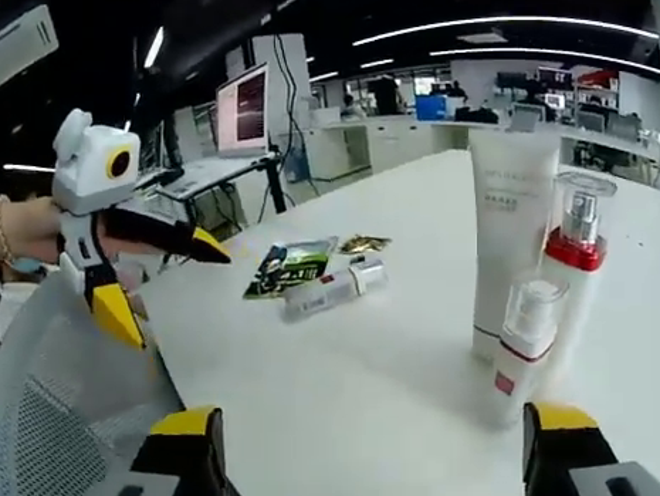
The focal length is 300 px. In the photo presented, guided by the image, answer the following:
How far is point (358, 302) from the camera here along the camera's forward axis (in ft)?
1.127

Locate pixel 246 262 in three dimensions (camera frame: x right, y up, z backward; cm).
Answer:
(-14.5, -2.2, -50.5)

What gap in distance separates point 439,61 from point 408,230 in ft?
19.656

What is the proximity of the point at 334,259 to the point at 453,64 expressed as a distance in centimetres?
614.7

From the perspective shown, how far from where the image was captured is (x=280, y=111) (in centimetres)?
411.6

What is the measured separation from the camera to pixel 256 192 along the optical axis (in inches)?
91.69

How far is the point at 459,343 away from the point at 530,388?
0.365ft

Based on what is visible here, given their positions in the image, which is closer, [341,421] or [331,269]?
[341,421]

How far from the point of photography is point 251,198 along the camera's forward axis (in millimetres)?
2314

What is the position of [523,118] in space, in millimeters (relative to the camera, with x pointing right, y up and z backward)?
(1321, 974, -1677)

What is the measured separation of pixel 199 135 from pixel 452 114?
13.110ft

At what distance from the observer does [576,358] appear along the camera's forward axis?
0.619 ft

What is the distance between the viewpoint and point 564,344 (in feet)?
0.487

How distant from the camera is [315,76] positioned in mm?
5078

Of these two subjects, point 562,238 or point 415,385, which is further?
point 415,385

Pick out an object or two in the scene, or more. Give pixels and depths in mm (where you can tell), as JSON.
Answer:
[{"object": "tall white tube", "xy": [513, 220], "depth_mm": 167}, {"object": "red collar", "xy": [576, 248], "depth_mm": 130}, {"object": "small white bottle", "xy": [335, 287], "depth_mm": 340}, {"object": "small gold packet", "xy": [364, 242], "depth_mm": 478}, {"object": "white mesh chair", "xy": [51, 448]}, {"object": "small pump bottle", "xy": [527, 348], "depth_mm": 127}]

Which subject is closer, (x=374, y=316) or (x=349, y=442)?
(x=349, y=442)

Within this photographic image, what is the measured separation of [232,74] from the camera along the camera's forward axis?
4.051 m
